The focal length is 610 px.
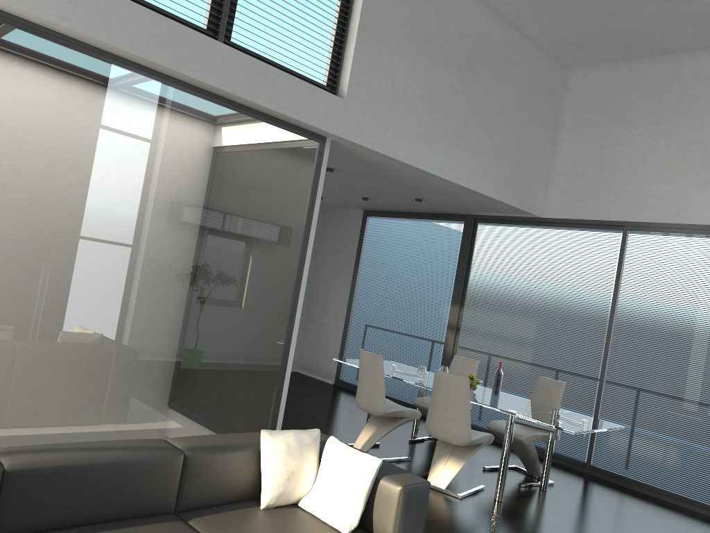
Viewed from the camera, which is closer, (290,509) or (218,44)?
(290,509)

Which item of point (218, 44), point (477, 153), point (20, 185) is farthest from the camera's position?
point (477, 153)

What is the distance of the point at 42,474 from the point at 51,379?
1.51 metres

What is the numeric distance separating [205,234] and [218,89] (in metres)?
1.01

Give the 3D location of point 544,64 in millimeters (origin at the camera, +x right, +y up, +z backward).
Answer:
(2157, 2291, -6993)

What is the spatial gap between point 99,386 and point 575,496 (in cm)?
417

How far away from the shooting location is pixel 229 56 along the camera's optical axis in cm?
420

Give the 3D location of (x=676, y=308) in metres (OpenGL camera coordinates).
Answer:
(3.18, -0.42, -6.09)

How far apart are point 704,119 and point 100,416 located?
20.0ft

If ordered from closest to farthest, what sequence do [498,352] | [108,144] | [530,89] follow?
[108,144] < [530,89] < [498,352]

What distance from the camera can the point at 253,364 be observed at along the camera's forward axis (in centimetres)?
478

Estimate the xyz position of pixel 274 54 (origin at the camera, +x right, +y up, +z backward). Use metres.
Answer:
(-0.61, 1.60, -4.65)

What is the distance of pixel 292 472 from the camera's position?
10.1 feet

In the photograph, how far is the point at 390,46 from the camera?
5.26m

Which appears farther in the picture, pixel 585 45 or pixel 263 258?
pixel 585 45

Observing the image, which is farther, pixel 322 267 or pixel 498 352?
pixel 322 267

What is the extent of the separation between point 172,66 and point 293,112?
99 centimetres

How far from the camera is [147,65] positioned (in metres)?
3.93

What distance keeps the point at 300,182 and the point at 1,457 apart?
3058mm

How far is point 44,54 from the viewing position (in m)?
3.54

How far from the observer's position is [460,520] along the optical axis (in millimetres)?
4437

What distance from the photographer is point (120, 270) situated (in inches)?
157

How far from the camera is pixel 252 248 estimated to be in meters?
4.67
